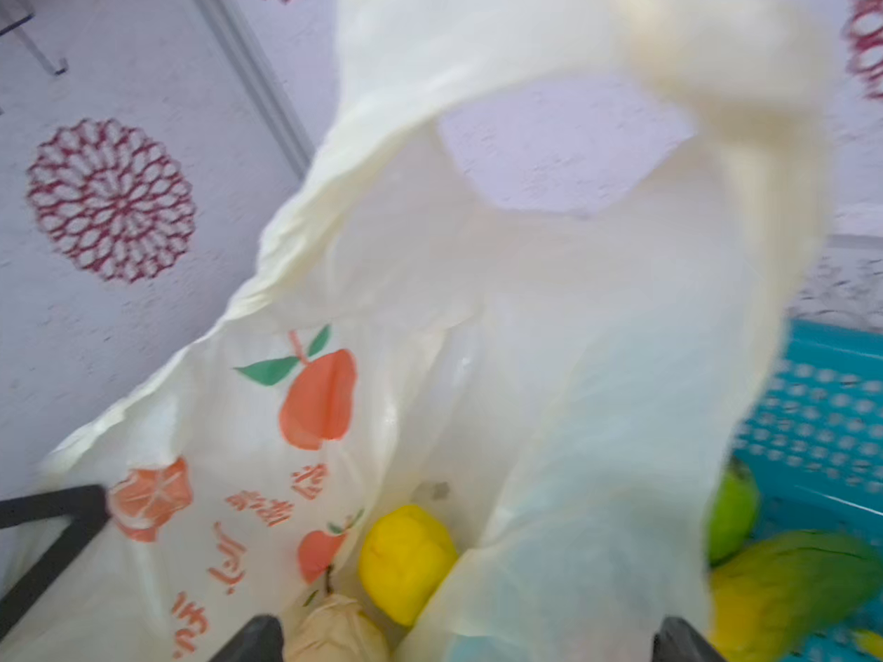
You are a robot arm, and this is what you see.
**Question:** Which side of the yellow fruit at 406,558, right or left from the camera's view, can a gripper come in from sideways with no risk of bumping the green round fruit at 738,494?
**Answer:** left

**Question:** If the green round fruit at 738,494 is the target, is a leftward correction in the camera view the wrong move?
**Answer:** yes

